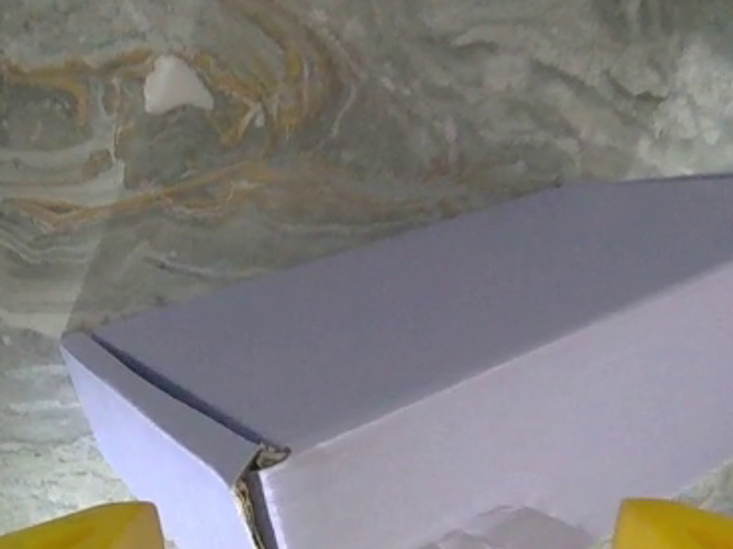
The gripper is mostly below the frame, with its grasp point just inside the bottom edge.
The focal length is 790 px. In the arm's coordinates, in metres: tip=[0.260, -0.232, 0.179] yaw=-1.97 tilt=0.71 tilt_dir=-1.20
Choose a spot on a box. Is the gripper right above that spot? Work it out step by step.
Box: pixel (379, 433)
Spot straight below the gripper: (311, 503)
Offset right in the image ≈ 0.012 m
Offset up in the image ≈ 0.008 m
Image right, in the arm's axes = (cos(yaw), sin(yaw)) = (cos(-1.97), sin(-1.97)) = (-0.389, -0.921)
Image up, in the arm's axes = (-sin(yaw), cos(yaw)) = (0.921, -0.389)
Move = offset right · image right + offset up · image up = 0.012 · (-0.389, -0.921) + 0.008 · (0.921, -0.389) = (0.003, -0.014) m
Target = tip + move = (0.260, -0.232) + (0.003, -0.014) = (0.263, -0.246) m
Distance to move = √(0.003² + (-0.014)²) = 0.014 m
Lined up (within 0.02 m)? 0.014 < 0.02, so yes
